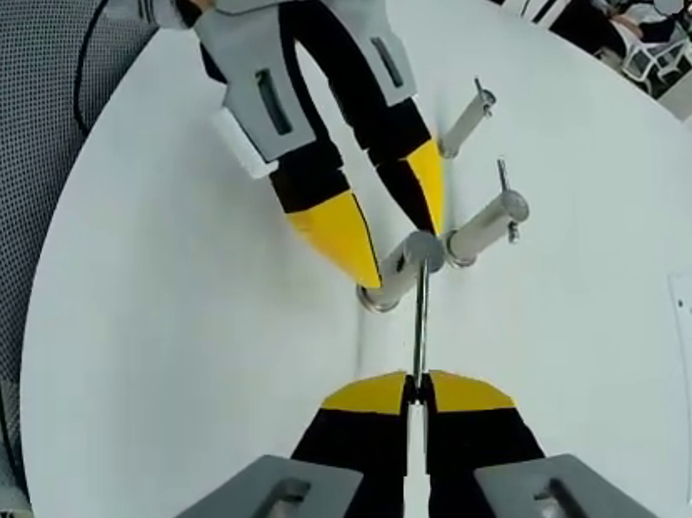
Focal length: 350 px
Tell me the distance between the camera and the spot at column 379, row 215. 22.0 cm
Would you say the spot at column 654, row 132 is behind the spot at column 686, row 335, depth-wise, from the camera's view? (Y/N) Y
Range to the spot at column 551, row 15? 144.6 cm
